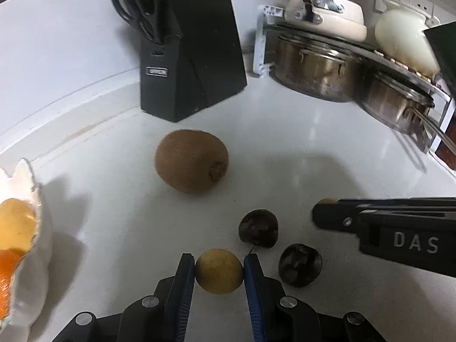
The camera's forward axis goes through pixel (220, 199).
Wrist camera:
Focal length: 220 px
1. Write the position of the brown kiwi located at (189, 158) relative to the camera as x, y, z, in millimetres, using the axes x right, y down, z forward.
-21, -33, 162
